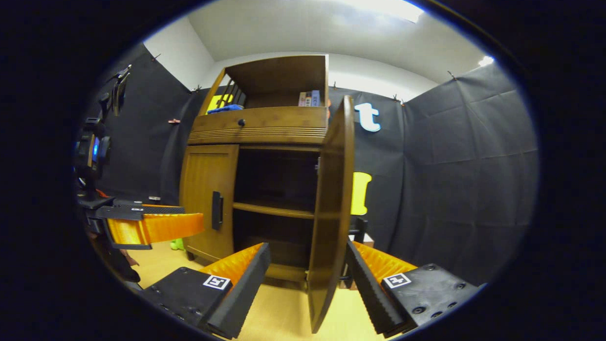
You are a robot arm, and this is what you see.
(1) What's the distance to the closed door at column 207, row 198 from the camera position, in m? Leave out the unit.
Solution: 0.482
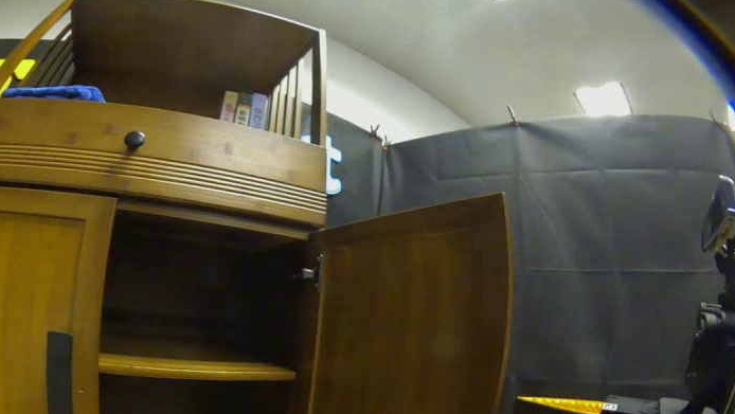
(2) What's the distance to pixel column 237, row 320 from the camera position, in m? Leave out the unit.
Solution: 0.713
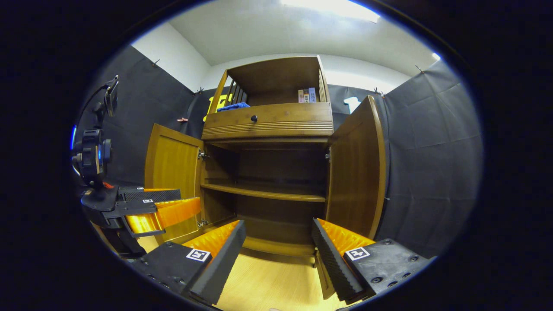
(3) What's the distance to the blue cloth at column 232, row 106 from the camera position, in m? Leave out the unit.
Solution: 0.614
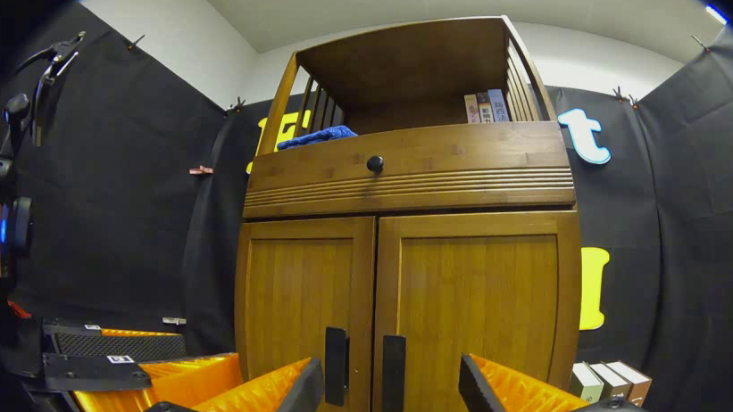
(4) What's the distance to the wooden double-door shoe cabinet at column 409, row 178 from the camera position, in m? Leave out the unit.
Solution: 0.416
